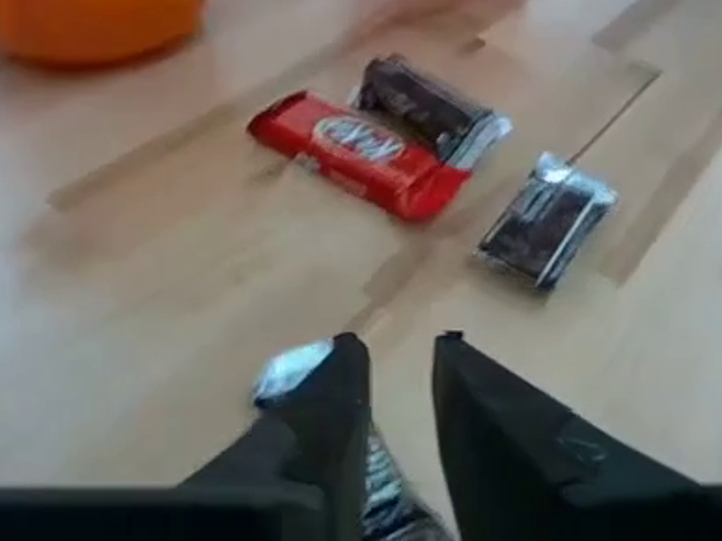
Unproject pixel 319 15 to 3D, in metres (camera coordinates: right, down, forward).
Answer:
(-0.022, -0.135, 0.317)

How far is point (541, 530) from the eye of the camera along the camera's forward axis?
6.1cm

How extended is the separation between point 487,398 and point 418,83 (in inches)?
7.71

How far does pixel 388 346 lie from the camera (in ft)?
0.610

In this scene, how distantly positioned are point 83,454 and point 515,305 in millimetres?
136

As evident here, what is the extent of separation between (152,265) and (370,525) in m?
0.107

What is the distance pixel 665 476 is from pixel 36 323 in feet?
0.570

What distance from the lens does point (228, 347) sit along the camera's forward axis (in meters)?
0.180

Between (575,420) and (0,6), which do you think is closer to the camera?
(575,420)

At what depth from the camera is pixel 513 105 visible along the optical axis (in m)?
0.279

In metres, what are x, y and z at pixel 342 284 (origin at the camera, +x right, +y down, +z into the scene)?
(-0.006, 0.005, 0.200)

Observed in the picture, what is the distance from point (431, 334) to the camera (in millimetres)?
190

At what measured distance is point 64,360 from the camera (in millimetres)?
172

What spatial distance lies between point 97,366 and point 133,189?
75 mm

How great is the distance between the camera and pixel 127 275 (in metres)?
0.194

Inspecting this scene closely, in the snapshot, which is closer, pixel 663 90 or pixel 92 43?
pixel 92 43

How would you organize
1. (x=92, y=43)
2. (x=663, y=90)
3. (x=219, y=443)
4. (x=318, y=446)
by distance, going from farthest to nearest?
(x=663, y=90) > (x=92, y=43) > (x=219, y=443) > (x=318, y=446)

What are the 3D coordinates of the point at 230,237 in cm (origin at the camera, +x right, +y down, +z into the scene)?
(-4.6, -1.1, 20.9)

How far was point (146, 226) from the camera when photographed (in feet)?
0.683

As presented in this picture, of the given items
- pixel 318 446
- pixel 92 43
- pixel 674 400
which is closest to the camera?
pixel 318 446

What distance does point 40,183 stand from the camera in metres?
0.217

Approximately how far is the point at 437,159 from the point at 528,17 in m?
0.157

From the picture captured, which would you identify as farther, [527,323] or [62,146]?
[62,146]
